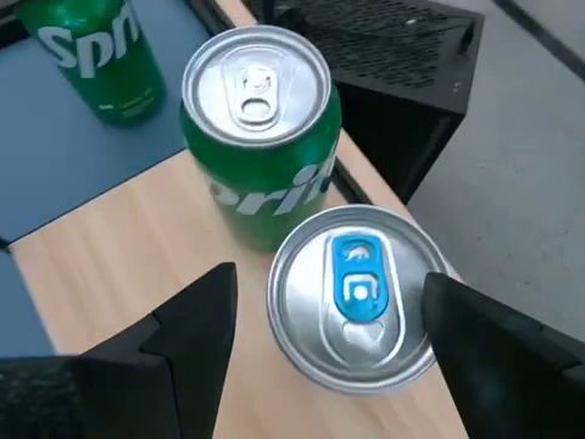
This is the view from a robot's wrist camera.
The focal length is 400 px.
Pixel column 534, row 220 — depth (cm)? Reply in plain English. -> The camera sees pixel column 534, row 220 at a depth of 110.6 cm.
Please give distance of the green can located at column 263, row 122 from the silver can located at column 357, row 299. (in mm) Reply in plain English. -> The distance from the green can located at column 263, row 122 to the silver can located at column 357, row 299 is 67 mm.
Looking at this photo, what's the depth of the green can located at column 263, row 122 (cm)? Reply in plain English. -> The camera sees the green can located at column 263, row 122 at a depth of 13.8 cm.
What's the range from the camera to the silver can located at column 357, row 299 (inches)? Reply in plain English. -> In camera coordinates, the silver can located at column 357, row 299 has a depth of 4.6 in.
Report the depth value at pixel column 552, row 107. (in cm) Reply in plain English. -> Looking through the camera, pixel column 552, row 107 is about 123.6 cm away.
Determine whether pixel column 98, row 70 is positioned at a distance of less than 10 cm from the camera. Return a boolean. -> False
